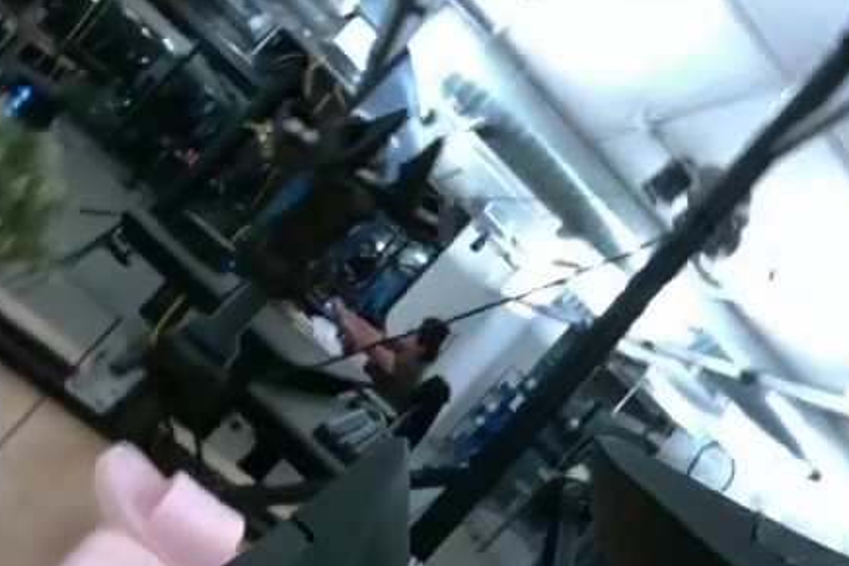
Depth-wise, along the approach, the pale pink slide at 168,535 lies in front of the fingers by 0.306 m.
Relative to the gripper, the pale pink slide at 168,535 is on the left.
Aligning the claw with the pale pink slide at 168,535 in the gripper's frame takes 0.222 m to the left and 0.243 m down.
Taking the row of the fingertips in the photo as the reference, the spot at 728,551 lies below it.
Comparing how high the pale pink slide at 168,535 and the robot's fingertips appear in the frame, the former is lower.
